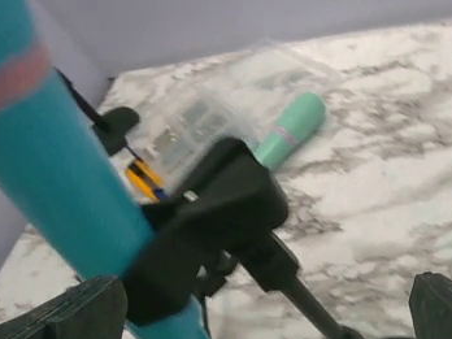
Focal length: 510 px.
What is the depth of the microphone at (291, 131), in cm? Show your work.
True size ~ 4.3 cm
Edges: (278, 118), (303, 143)
Size in pixels = sqrt((303 - 278)**2 + (143 - 118)**2) = 35 px
Distance from the camera = focal length * true size / size in pixels = 510 * 4.3 / 35 = 62.7 cm
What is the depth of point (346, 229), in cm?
55.5
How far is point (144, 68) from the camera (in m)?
0.96
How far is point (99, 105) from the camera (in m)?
1.00
